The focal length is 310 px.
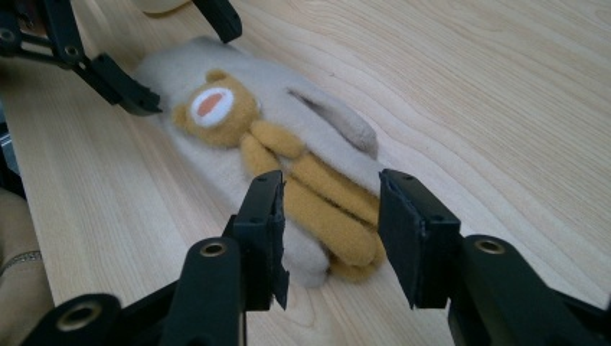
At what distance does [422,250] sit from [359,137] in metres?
0.109

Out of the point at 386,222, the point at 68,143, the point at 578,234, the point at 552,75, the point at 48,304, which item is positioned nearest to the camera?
the point at 386,222

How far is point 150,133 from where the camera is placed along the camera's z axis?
233 mm

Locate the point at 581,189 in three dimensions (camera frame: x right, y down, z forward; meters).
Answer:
(0.156, 0.009, 0.174)

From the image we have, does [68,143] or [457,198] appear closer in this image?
[457,198]

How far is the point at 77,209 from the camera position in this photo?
0.211 m

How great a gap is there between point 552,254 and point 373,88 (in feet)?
0.476

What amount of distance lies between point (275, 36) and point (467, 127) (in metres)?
0.168

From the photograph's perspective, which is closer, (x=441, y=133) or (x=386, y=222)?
(x=386, y=222)

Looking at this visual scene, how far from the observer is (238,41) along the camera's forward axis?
269 millimetres

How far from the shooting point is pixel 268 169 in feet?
0.535

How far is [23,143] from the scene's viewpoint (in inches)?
9.69

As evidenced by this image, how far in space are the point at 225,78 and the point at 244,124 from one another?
0.032 metres

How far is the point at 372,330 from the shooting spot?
154mm

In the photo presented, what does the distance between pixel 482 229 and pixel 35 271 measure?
0.271m

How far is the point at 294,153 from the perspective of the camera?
16.4 centimetres

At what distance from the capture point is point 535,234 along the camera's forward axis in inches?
6.55

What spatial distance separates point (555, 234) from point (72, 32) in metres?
0.277

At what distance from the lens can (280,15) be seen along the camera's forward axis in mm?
277

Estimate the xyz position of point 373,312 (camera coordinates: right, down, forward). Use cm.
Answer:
(3.5, 7.0, 15.8)

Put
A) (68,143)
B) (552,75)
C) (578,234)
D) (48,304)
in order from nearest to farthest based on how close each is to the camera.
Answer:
1. (578,234)
2. (48,304)
3. (552,75)
4. (68,143)

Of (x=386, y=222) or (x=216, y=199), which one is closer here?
(x=386, y=222)

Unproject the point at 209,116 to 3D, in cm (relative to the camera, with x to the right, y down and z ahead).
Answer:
(-4.9, -3.0, 16.1)
